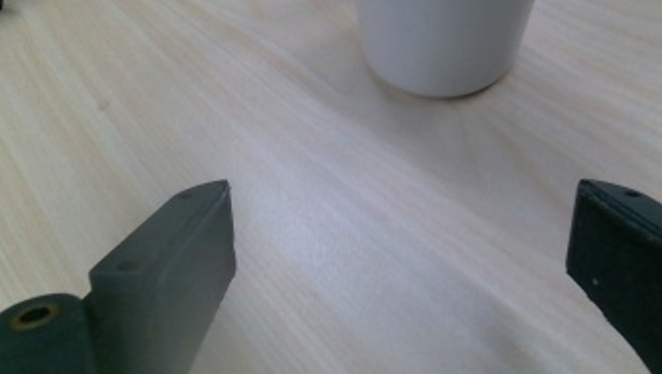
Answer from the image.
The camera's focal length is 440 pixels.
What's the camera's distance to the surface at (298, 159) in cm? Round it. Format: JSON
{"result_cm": 18}
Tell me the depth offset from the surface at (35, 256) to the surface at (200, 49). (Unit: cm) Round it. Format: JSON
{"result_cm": 5}
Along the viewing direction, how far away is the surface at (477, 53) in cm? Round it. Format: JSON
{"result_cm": 16}
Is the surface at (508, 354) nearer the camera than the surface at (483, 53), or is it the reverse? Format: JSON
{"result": "surface at (508, 354)"}
